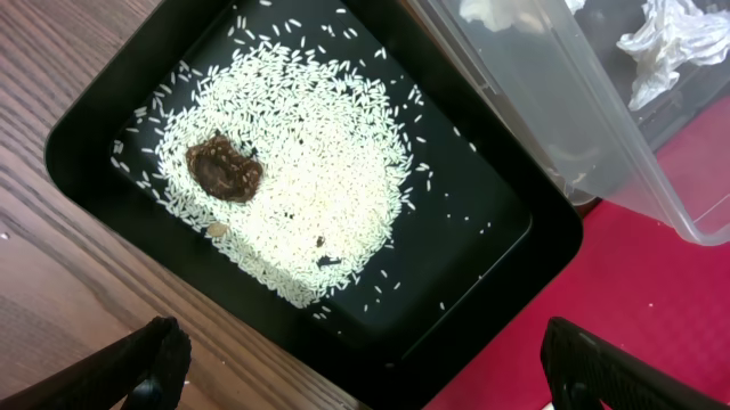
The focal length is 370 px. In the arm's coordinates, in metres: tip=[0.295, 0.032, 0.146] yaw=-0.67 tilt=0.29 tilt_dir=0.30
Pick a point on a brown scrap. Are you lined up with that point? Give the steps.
Brown scrap: pixel (226, 172)
Spot straight below the gripper: (325, 208)
Gap right in the image ~ -0.056 m
Gap up in the image ~ 0.027 m
Image right, in the arm's axes = (cos(yaw), sin(yaw)) = (cos(-0.67), sin(-0.67)) = (0.784, -0.621)
Image up, in the arm's axes = (-sin(yaw), cos(yaw)) = (0.621, 0.784)
Move = gap right * image right + gap up * image up = -0.056 * (0.784, -0.621) + 0.027 * (0.621, 0.784) = (-0.027, 0.056) m
Target = tip + move = (0.295, 0.032) + (-0.027, 0.056) = (0.268, 0.088) m
Distance to move = sqrt((-0.027)**2 + 0.056**2) = 0.062 m
Lined up (within 0.02 m)? 0.062 >= 0.02, so no
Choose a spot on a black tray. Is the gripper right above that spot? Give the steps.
Black tray: pixel (391, 351)
Spot straight below the gripper: (325, 208)
Gap right in the image ~ 0.048 m
Gap up in the image ~ -0.115 m
Image right, in the arm's axes = (cos(yaw), sin(yaw)) = (cos(-0.67), sin(-0.67)) = (0.784, -0.621)
Image up, in the arm's axes = (-sin(yaw), cos(yaw)) = (0.621, 0.784)
Move = gap right * image right + gap up * image up = 0.048 * (0.784, -0.621) + (-0.115) * (0.621, 0.784) = (-0.034, -0.120) m
Target = tip + move = (0.295, 0.032) + (-0.034, -0.120) = (0.261, -0.088) m
Distance to move = sqrt((-0.034)**2 + (-0.120)**2) = 0.125 m
Lined up (within 0.02 m)? 0.125 >= 0.02, so no
